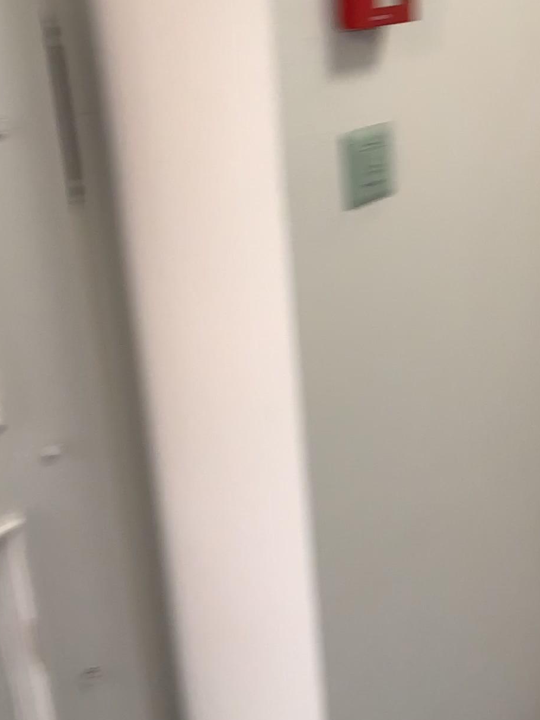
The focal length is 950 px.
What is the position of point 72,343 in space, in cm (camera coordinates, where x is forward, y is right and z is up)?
(118, -25, 2)

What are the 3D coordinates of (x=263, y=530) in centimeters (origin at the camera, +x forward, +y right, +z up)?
(130, -1, -23)

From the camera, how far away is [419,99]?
114 centimetres

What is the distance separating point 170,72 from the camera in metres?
1.10

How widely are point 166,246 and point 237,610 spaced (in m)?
0.55

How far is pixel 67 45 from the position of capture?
1.08 metres

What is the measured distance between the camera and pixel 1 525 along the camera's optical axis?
1.15 m

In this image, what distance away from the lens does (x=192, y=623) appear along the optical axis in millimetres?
1480

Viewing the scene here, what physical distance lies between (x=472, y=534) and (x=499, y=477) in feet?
0.33

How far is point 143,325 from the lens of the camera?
124 centimetres

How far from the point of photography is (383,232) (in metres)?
1.13

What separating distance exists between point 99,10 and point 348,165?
1.27ft

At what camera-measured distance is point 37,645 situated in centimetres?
125

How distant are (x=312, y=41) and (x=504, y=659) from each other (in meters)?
1.09

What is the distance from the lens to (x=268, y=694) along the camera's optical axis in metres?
1.42

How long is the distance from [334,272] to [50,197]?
351 mm

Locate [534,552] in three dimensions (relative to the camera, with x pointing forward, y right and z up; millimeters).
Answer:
(1614, 444, -322)
